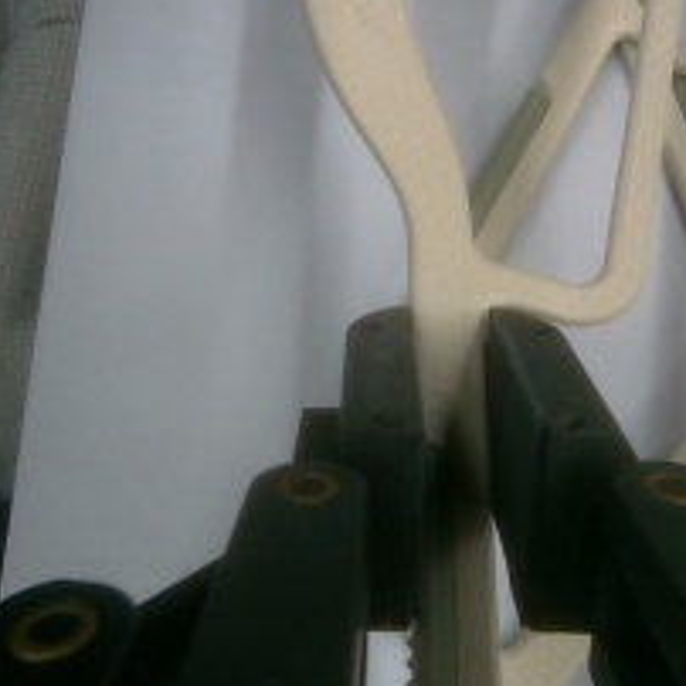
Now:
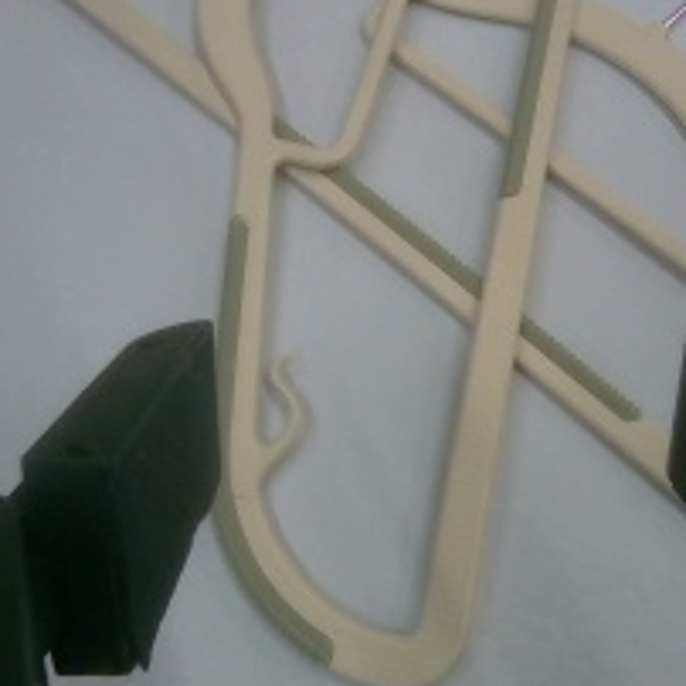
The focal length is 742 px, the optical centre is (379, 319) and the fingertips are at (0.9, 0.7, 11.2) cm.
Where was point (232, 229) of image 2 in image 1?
[531, 95]
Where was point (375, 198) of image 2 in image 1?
out of view
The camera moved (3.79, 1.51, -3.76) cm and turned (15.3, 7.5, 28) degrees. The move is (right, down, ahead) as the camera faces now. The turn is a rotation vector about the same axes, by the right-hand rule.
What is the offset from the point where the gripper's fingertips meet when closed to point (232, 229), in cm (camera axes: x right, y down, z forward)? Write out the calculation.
Match in image 1: (531, 95)
Lens distortion: small
Without the rotation = (531, 95) rotated by (-15.3, -7.5, -28) degrees = (361, 274)
Disparity in x = 361 - 232 = 129 px
Pixels from centre = 361 - 379 = -18 px
Depth = (focal length * move right - pixels from centre * move ahead) / disparity = (742 * 3.79 - (-18) * (-3.76)) / 129 = (2812.18 - 67.68) / 129 = 2744.5 / 129 = 21.3 cm
Right of the camera = (x - centre x) * depth / focal length = (232 - 379) * 21.3 / 742 = -4.2 cm
Down from the camera = (y - centre y) * depth / focal length = (229 - 319) * 21.3 / 742 = -2.6 cm
Offset = (right, down, depth) - fingertips = (-4.2, -2.6, 21.3) - (0.9, 0.7, 11.2) = (-5.1, -3.3, 10.1) cm
Would closing now pinch that exact spot? no
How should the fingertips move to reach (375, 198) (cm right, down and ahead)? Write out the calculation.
Match in image 1: out of view, so can't triangulate
Estimated depth ≈ 22.3 cm
Right of the camera = (x - centre x) * depth / focal length = (375 - 379) * 22.3 / 742 = -0.1 cm
Down from the camera = (y - centre y) * depth / focal length = (198 - 319) * 22.3 / 742 = -3.6 cm
Offset = (right, down, depth) - fingertips = (-0.1, -3.6, 22.3) - (0.9, 0.7, 11.2) = (-1.0, -4.3, 11.1) cm
Would closing now pinch that exact spot? no
